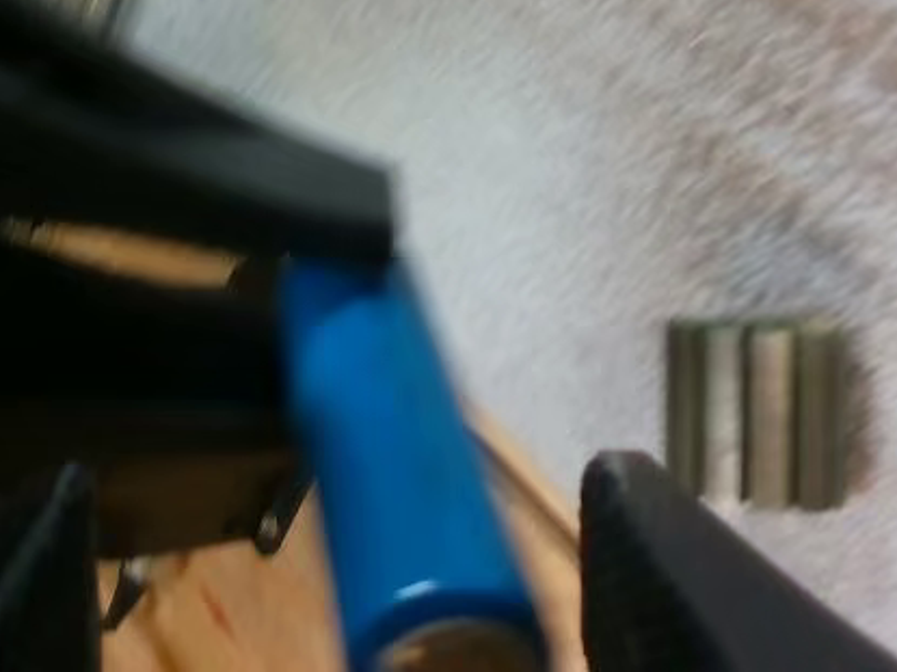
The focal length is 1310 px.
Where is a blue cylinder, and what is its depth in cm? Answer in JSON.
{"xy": [420, 554], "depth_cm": 11.0}
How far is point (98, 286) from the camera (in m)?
0.171
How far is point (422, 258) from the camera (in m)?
0.423
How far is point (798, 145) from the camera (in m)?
0.322
